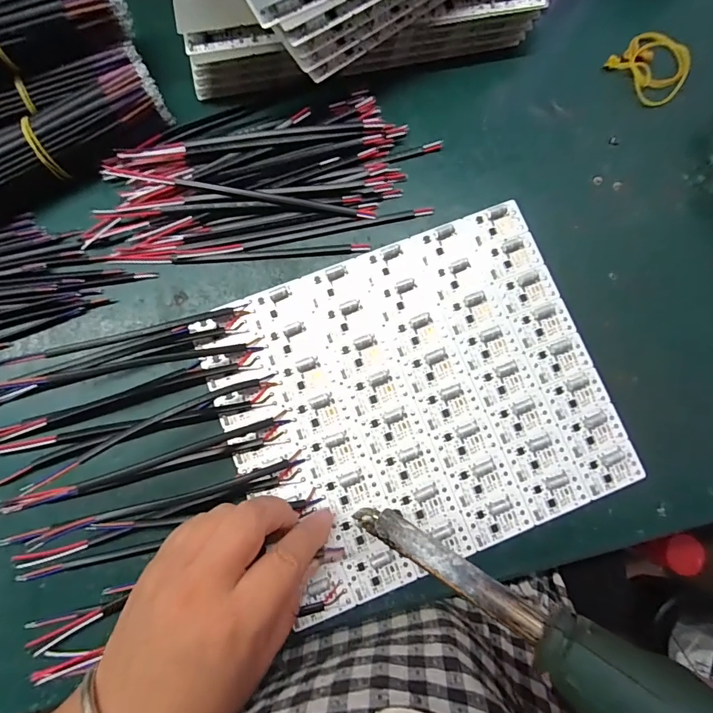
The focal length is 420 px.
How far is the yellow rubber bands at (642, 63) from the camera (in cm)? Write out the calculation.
Edges: (629, 42), (681, 90)
Physical size ≈ 5.2 cm
Size in the image = sqrt((681 - 629)^2 + (90 - 42)^2) = 71 px
Depth = focal length * physical size / size in the image = 420 * 5.2 / 71 = 30.8 cm
